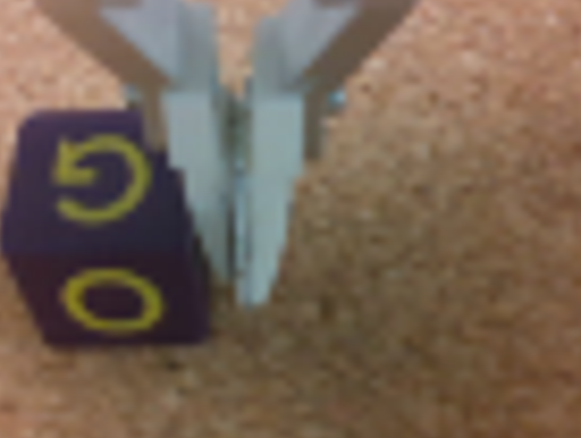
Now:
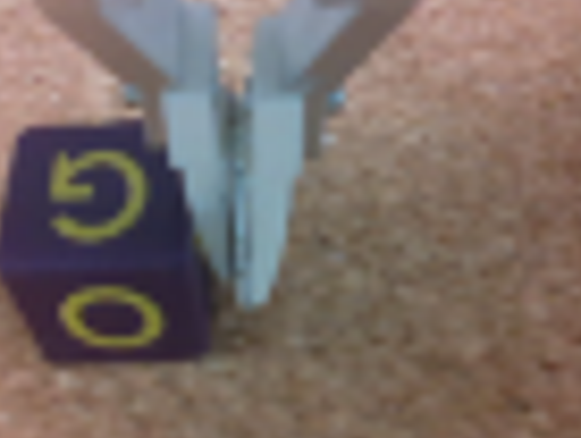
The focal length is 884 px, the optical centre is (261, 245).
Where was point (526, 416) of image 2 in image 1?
[176, 377]
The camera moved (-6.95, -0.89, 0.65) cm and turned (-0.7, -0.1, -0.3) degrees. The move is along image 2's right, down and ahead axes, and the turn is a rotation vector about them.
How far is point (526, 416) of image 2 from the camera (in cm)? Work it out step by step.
In image 1: (176, 377)
Lens distortion: small
With the camera's turn undone = (176, 377) rotated by (0.7, 0.1, 0.3) degrees = (177, 366)
Shift in x = 177 - 526 = -349 px
Pixels from centre = 177 - 261 = -84 px
Depth = (focal length × move right - pixels from centre × move ahead) / shift = (884 × (-6.95) - (-84) × 0.65) / (-349) = (-6143.8 - (-54.6)) / (-349) = -6089.2 / (-349) = 17.4 cm
